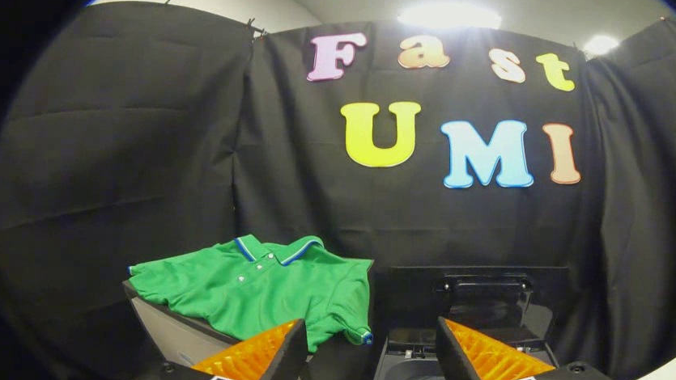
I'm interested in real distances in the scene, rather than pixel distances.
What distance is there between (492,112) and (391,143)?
450 millimetres

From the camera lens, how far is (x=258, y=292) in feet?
1.013

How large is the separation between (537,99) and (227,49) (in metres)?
1.462

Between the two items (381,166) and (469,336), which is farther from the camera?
(381,166)

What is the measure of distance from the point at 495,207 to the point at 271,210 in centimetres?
90.2

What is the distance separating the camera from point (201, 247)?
94.2cm

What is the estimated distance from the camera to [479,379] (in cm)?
6.0

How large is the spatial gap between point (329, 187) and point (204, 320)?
82.8 cm

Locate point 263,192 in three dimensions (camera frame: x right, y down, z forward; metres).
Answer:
(-0.316, 0.009, 1.075)

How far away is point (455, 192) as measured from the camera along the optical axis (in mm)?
918

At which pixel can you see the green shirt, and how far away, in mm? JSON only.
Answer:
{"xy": [265, 291], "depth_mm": 313}

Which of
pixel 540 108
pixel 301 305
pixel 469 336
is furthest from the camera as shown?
pixel 540 108

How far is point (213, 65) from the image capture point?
0.977 metres

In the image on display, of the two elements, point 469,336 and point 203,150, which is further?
point 203,150

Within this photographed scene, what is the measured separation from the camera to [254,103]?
1.090 meters

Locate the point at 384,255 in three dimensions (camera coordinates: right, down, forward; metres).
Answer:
(0.179, 0.294, 0.973)

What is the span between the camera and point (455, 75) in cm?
93.6

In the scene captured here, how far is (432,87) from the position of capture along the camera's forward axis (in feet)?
3.182

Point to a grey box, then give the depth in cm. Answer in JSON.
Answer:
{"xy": [177, 335], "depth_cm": 24.9}
